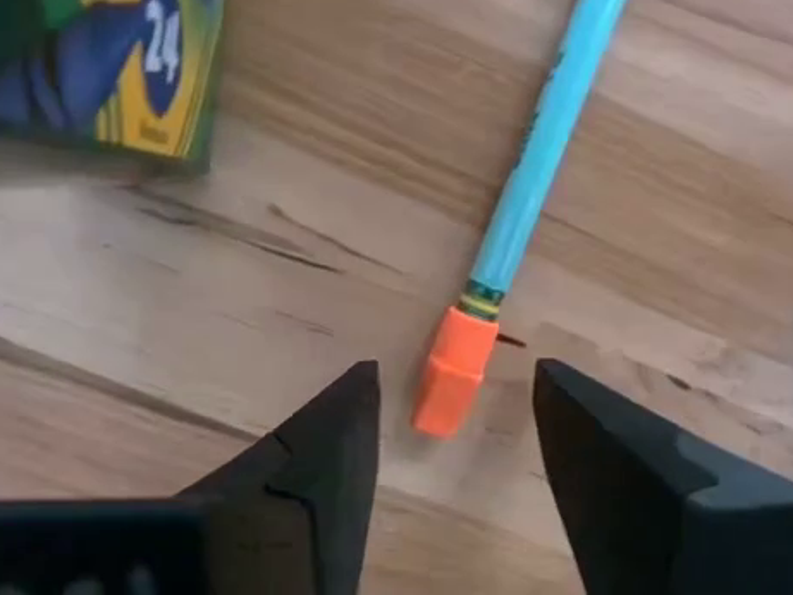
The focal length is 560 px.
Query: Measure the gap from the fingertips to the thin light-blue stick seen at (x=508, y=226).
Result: That's about 1.2 in.
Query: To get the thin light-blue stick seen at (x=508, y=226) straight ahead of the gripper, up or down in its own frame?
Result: It's up in the gripper's frame.
